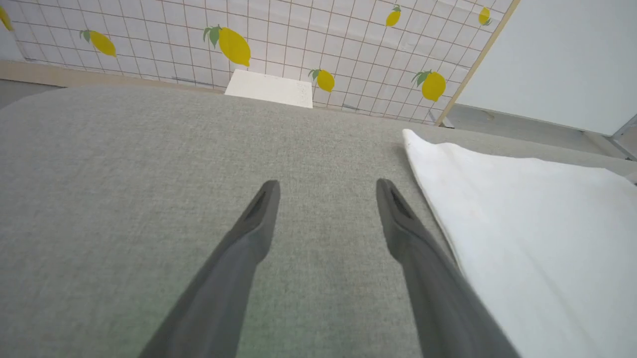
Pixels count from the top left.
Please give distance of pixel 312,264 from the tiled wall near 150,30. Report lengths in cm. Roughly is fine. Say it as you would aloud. seventy-five centimetres
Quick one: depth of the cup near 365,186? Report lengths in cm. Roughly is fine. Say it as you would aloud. not in the image
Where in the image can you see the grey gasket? can't see any grey gasket
